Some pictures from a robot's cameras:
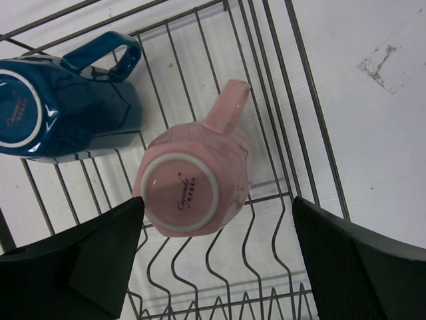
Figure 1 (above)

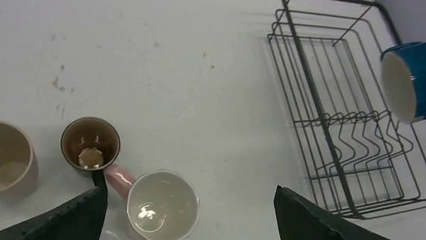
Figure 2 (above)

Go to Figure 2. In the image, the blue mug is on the right.
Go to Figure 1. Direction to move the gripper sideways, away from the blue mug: right.
